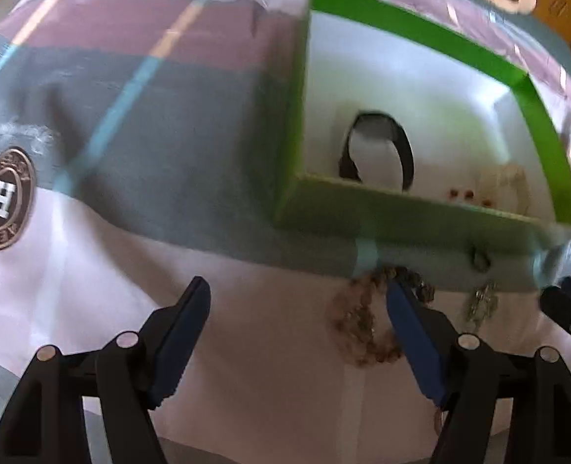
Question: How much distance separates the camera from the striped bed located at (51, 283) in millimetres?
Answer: approx. 150 mm

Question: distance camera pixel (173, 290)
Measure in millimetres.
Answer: approx. 168 mm

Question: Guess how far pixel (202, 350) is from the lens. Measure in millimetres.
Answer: approx. 161 mm

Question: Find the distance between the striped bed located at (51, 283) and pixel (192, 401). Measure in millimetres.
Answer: approx. 114 mm

